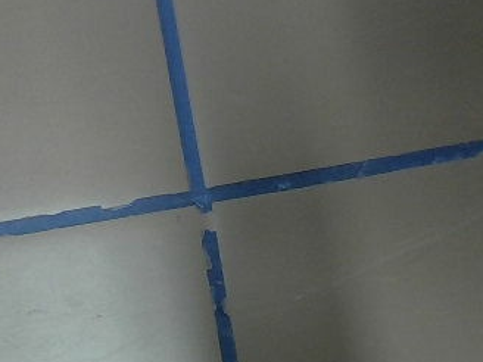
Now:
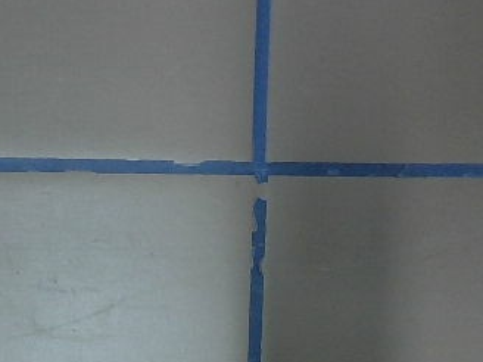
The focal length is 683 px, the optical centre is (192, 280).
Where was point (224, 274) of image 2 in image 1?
[184, 323]
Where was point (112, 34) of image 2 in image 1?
[3, 76]
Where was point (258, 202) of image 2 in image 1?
[207, 235]
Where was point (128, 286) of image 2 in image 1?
[78, 357]
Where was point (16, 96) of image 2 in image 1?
out of view
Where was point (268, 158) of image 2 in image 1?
[208, 183]
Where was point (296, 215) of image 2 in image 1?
[253, 242]
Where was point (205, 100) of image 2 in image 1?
[124, 132]
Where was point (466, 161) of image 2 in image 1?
[432, 145]
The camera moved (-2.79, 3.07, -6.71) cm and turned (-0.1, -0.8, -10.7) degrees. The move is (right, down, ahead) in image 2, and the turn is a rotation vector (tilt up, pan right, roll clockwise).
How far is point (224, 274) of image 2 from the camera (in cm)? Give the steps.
Match in image 1: (184, 323)
Lens distortion: small
With the camera's turn undone = (184, 323) rotated by (0.1, 0.8, 10.7) degrees = (186, 320)
Disparity in y = 320 - 274 = 46 px
Pixels from centre = 320 - 280 = 40 px
Depth = (focal length × move down - pixels from centre × move ahead) / disparity = (683 × 3.07 - 40 × (-6.71)) / 46 = (2096.81 - (-268.4)) / 46 = 2365.21 / 46 = 51.4 cm
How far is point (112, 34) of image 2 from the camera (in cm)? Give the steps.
Match in image 1: (3, 76)
Lens distortion: small
With the camera's turn undone = (3, 76) rotated by (0.1, 0.8, 10.7) degrees = (54, 45)
Disparity in x = 54 - 112 = -58 px
Pixels from centre = 54 - 192 = -138 px
Depth = (focal length × move right - pixels from centre × move ahead) / disparity = (683 × (-2.79) - (-138) × (-6.71)) / (-58) = (-1905.57 - 925.98) / (-58) = -2831.55 / (-58) = 48.8 cm
